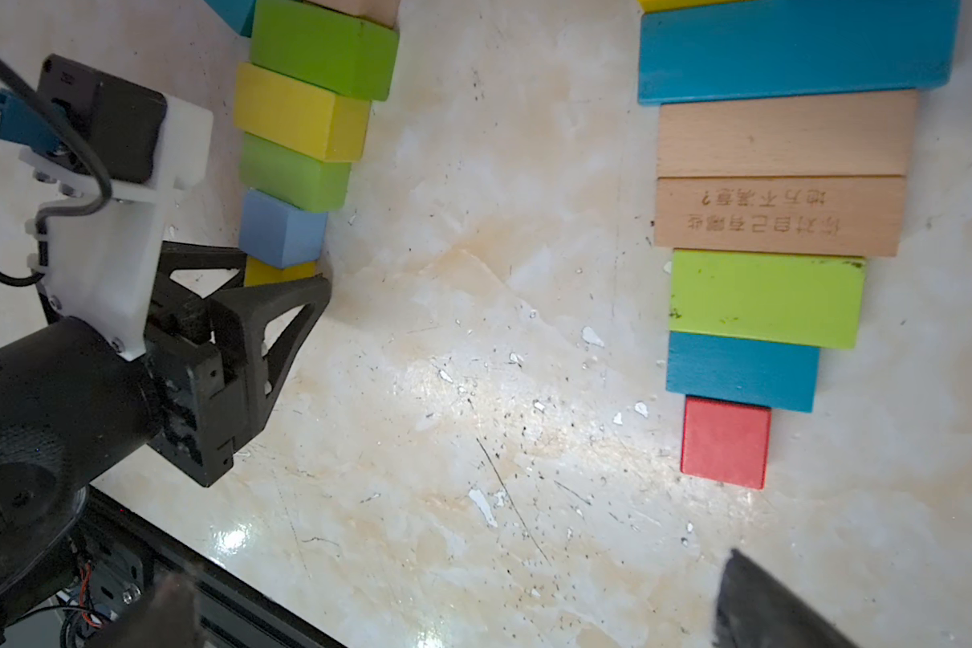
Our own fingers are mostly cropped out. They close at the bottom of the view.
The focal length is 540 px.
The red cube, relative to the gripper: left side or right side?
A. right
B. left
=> A.
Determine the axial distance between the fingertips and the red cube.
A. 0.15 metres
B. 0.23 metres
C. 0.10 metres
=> C.
